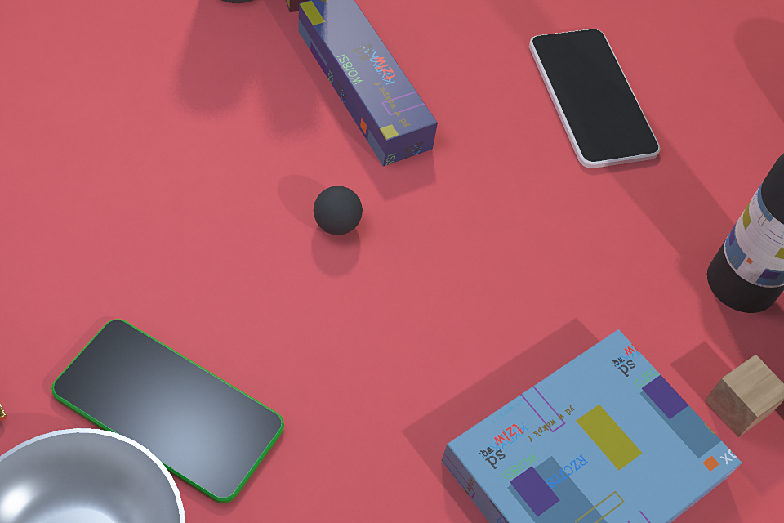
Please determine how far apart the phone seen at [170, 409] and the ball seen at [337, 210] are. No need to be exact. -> In the real scene, the phone seen at [170, 409] and the ball seen at [337, 210] are separated by 201 millimeters, point to point.
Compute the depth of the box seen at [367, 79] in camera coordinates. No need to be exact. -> The box seen at [367, 79] has a depth from the camera of 892 millimeters.
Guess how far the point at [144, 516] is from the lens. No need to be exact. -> The camera sees the point at [144, 516] at a depth of 694 millimeters.
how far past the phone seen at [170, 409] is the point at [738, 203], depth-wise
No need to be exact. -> The depth of the point at [738, 203] exceeds that of the phone seen at [170, 409] by 164 millimeters.
